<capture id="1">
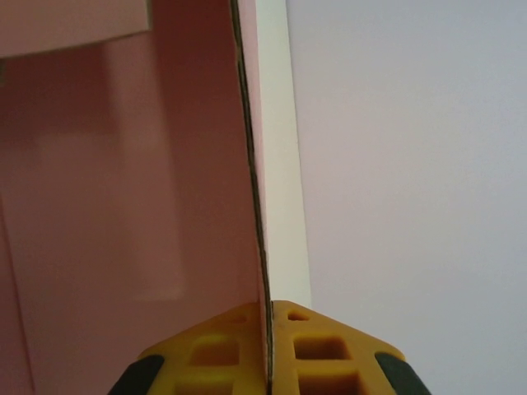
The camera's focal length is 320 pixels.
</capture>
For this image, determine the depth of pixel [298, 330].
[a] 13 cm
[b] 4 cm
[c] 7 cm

c

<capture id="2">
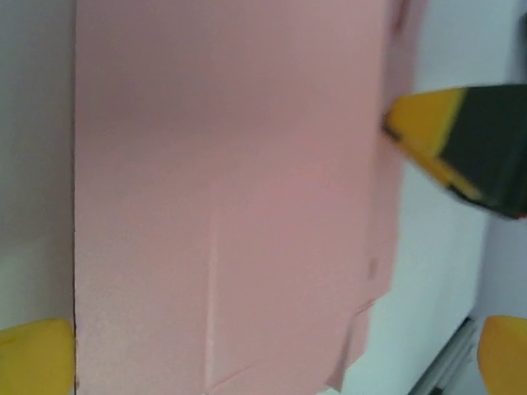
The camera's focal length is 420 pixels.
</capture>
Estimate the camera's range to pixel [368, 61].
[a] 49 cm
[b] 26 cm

b

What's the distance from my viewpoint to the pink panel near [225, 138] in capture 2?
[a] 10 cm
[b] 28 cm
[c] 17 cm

c

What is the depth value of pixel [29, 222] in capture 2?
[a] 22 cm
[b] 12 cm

b

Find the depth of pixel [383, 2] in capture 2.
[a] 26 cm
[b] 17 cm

a

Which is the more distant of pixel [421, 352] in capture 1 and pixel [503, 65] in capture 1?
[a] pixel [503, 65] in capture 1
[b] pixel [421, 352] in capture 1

b

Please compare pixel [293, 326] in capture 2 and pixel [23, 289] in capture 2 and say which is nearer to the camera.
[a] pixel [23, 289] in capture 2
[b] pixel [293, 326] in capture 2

a

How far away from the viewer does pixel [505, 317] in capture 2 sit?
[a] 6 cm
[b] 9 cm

b

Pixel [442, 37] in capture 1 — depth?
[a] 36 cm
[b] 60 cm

a

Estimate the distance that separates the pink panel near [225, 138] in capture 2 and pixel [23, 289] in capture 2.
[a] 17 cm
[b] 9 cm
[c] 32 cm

b

